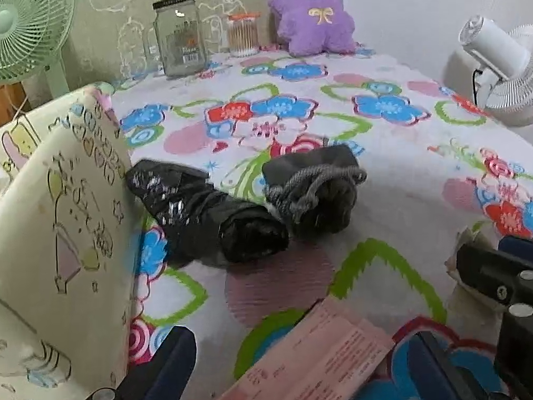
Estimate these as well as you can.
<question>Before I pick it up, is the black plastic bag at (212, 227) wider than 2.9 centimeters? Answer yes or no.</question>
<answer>yes</answer>
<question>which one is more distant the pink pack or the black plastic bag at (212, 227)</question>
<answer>black plastic bag</answer>
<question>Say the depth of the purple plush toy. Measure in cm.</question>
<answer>43.6</answer>
